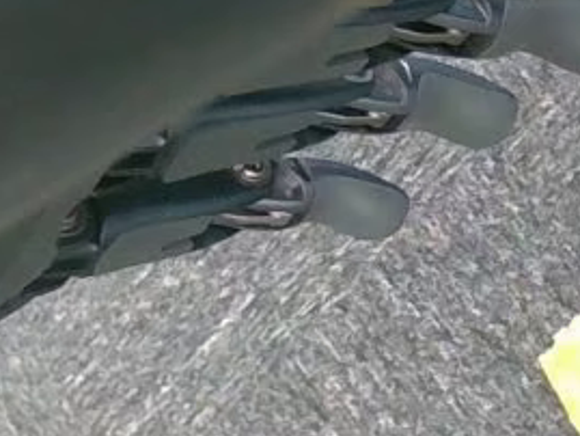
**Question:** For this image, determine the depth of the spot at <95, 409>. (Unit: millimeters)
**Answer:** That's 455 mm.

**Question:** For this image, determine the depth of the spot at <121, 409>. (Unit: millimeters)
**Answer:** That's 447 mm.

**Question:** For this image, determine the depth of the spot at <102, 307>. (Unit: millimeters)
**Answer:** That's 465 mm.

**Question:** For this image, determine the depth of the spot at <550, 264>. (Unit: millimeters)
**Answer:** That's 339 mm.

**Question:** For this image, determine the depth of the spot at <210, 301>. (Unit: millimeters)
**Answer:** That's 430 mm.

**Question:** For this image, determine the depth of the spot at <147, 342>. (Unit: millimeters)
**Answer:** That's 445 mm.

